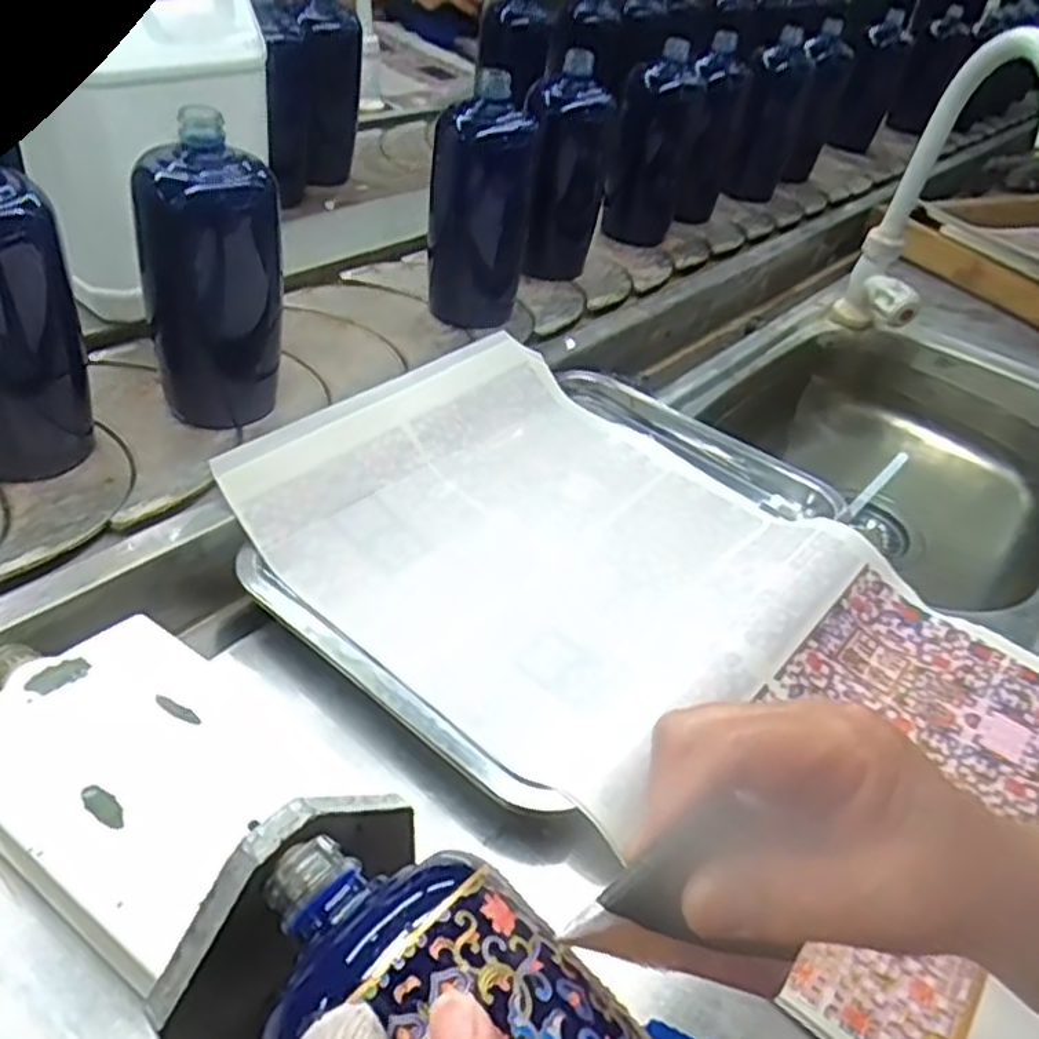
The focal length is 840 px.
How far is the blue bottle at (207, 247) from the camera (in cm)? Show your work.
Opposite edges: (199, 106), (217, 429)
Physical size ≈ 20.7 cm
Size in the image = √((217 - 199)² + (429 - 106)²) = 324 px
Distance = focal length × physical size / size in the image = 840 × 20.7 / 324 = 53.7 cm
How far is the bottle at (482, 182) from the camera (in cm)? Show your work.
Opposite edges: (492, 67), (469, 329)
Physical size ≈ 21.9 cm
Size in the image = √((492 - 469)² + (329 - 67)²) = 263 px
Distance = focal length × physical size / size in the image = 840 × 21.9 / 263 = 69.9 cm
